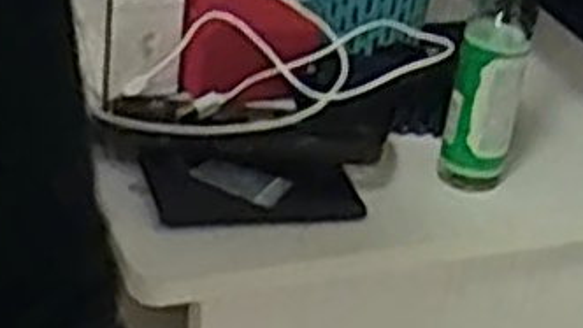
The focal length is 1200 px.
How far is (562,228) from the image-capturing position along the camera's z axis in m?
0.759

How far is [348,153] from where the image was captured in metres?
0.708

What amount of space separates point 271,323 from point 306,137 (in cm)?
11.3

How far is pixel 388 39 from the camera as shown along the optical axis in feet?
2.634

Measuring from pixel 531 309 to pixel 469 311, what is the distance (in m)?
0.044

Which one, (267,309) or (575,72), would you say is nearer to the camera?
(267,309)

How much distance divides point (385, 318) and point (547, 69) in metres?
0.271

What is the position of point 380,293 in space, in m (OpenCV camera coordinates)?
(0.050, 0.074, 0.679)

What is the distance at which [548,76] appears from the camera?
85.7cm

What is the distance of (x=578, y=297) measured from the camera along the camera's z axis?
734mm

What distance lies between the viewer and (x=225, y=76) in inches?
29.27

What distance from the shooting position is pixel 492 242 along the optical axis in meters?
0.733

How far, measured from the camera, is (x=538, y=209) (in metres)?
0.769

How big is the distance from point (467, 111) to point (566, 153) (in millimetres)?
154

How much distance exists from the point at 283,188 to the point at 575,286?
0.202 metres

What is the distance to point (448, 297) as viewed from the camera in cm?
69.3

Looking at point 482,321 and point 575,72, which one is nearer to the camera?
point 482,321

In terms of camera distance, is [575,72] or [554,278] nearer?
[554,278]

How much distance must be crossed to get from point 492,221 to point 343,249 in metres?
0.120

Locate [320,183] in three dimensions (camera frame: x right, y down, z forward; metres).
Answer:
(0.017, 0.011, 0.695)

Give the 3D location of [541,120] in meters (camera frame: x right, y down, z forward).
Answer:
(0.176, -0.031, 0.837)
